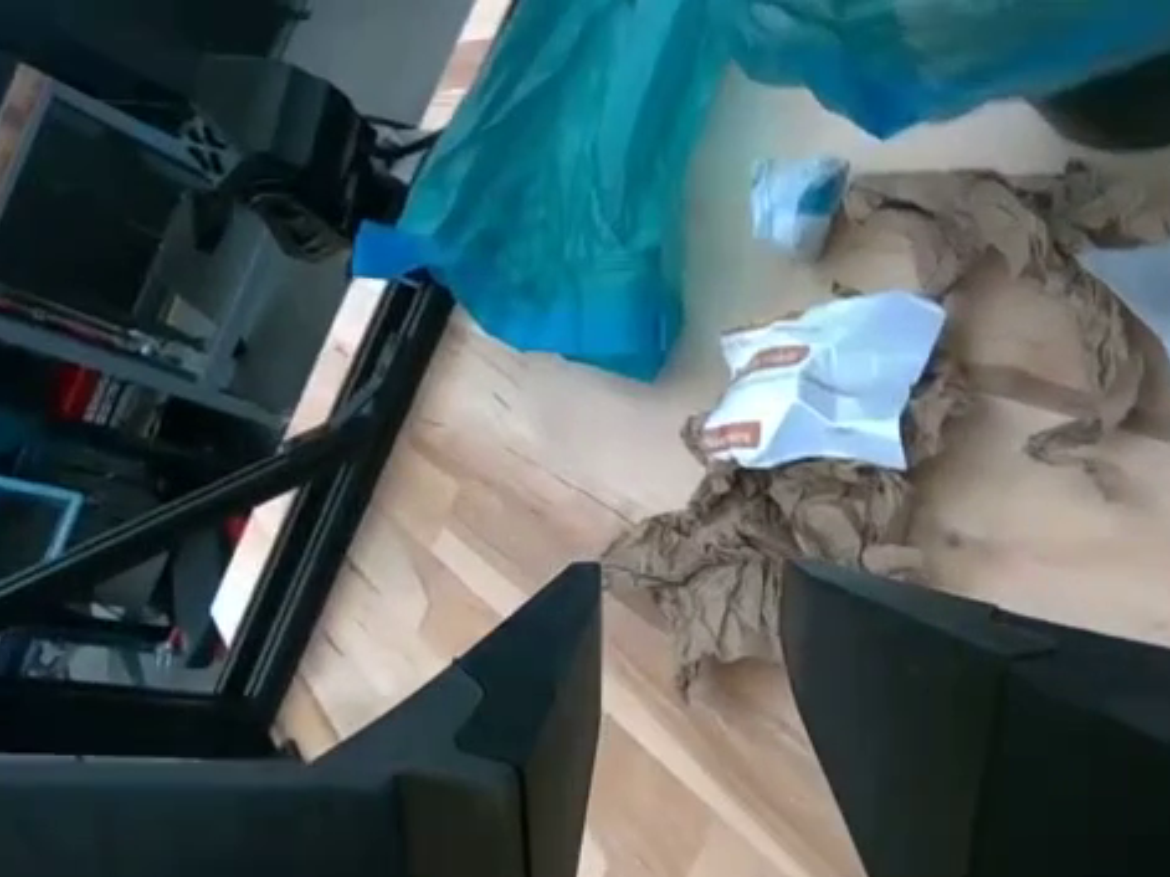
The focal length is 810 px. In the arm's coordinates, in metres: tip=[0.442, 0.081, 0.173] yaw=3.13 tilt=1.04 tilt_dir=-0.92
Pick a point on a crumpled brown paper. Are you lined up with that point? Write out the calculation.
Crumpled brown paper: pixel (773, 532)
Where the gripper would land, going straight down: (1118, 686)
Offset right in the image ≈ -0.097 m
Offset up in the image ≈ 0.061 m
Image right, in the arm's axes = (cos(yaw), sin(yaw)) = (cos(3.13), sin(3.13)) = (-1.000, 0.012)
Image up, in the arm's axes = (-sin(yaw), cos(yaw)) = (-0.012, -1.000)
Move = offset right * image right + offset up * image up = -0.097 * (-1.000, 0.012) + 0.061 * (-0.012, -1.000) = (0.096, -0.062) m
Target = tip + move = (0.442, 0.081) + (0.096, -0.062) = (0.538, 0.019) m
Distance to move = sqrt(0.096^2 + (-0.062)^2) = 0.114 m
Lined up (within 0.02 m)? 0.114 >= 0.02, so no
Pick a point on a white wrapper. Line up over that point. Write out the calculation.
White wrapper: pixel (823, 373)
Where the gripper would land, going straight down: (1118, 686)
Offset right in the image ≈ -0.059 m
Offset up in the image ≈ 0.106 m
Image right, in the arm's axes = (cos(yaw), sin(yaw)) = (cos(3.13), sin(3.13)) = (-1.000, 0.012)
Image up, in the arm's axes = (-sin(yaw), cos(yaw)) = (-0.012, -1.000)
Move = offset right * image right + offset up * image up = -0.059 * (-1.000, 0.012) + 0.106 * (-0.012, -1.000) = (0.058, -0.107) m
Target = tip + move = (0.442, 0.081) + (0.058, -0.107) = (0.500, -0.026) m
Distance to move = sqrt(0.058^2 + (-0.107)^2) = 0.122 m
Lined up to begin with (within 0.02 m)? 0.122 >= 0.02, so no
